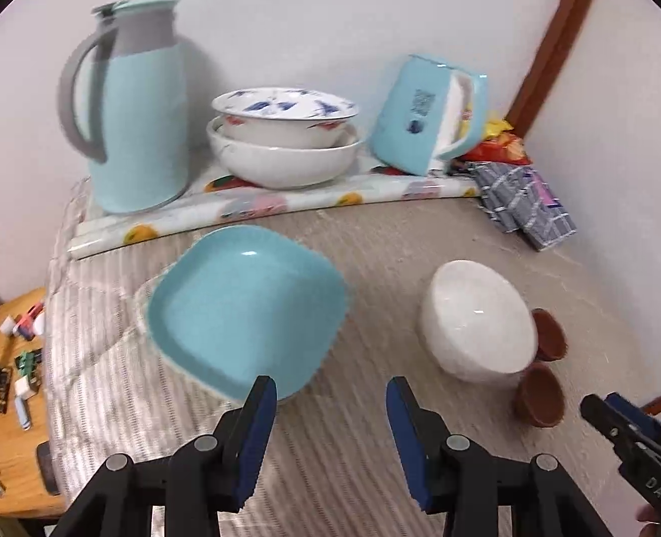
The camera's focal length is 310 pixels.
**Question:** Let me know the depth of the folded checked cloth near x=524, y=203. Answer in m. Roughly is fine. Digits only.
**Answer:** 0.45

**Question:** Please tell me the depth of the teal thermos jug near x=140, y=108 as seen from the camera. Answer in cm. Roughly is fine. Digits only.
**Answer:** 23

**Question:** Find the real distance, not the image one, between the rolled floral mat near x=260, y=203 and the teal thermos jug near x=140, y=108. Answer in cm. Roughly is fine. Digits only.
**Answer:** 17

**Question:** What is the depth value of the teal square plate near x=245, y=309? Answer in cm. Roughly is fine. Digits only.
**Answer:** 25

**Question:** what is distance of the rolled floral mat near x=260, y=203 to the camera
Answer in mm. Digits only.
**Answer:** 330

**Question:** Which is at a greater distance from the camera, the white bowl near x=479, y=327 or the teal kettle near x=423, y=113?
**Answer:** teal kettle

